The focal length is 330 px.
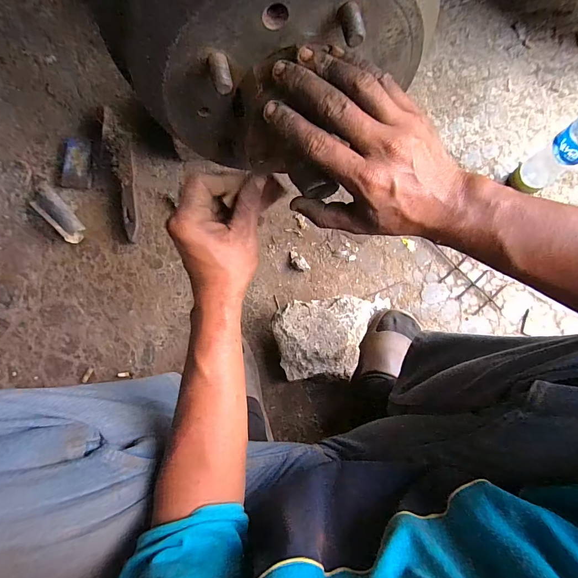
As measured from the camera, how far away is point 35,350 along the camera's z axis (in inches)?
27.34

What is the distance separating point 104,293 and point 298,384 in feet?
1.438

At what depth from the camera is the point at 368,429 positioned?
0.467 m

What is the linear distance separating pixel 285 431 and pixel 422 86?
79.7 cm

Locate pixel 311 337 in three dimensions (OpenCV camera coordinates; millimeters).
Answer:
(43, 90, 593)

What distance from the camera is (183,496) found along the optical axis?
29.1 centimetres

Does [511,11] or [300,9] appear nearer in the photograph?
[300,9]

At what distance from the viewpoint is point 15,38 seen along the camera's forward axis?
2.387ft

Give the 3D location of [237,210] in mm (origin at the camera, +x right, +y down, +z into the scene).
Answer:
(-47, -71, 321)

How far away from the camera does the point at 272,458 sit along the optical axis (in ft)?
1.425

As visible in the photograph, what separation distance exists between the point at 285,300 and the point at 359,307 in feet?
0.539

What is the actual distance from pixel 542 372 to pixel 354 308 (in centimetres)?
35.0

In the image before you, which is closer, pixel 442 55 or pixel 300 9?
pixel 300 9

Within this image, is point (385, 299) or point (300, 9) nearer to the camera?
point (300, 9)

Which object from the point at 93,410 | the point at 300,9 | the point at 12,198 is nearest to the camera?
the point at 300,9

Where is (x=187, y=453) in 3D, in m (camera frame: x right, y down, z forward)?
(-0.092, 0.152, 0.301)

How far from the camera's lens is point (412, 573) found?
0.220 m

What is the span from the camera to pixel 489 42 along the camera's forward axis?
746 millimetres

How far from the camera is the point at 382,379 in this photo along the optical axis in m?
0.602

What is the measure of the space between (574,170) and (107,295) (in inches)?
40.57

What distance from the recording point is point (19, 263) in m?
0.708

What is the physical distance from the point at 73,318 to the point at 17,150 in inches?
14.32

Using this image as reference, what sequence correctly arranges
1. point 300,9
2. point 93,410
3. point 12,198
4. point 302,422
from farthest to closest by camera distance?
1. point 12,198
2. point 302,422
3. point 93,410
4. point 300,9
